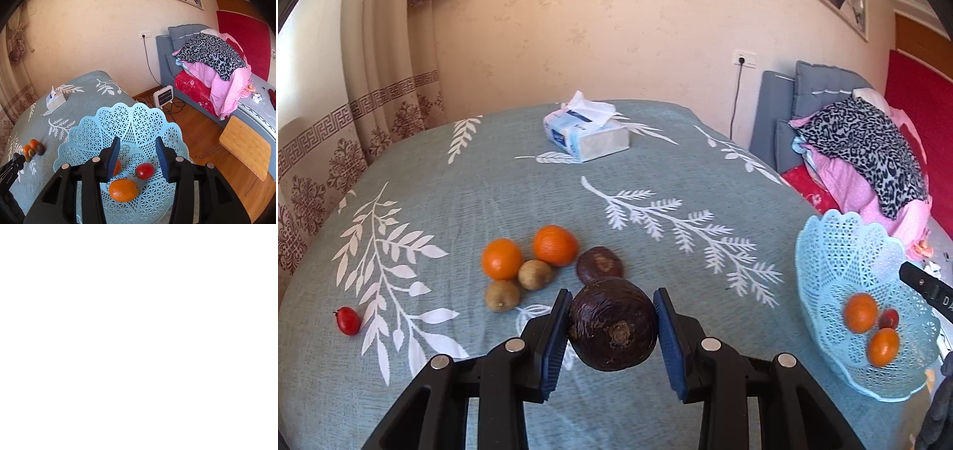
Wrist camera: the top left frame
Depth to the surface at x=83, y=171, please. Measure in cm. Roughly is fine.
Around 6 cm.

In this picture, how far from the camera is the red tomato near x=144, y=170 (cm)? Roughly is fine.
Around 13 cm.

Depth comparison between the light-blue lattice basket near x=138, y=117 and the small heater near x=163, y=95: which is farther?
The small heater.

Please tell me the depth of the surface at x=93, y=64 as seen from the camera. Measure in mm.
Around 1057 mm.

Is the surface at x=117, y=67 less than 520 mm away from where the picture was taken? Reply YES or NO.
NO.

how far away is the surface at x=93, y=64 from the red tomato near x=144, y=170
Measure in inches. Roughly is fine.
Around 48 in.

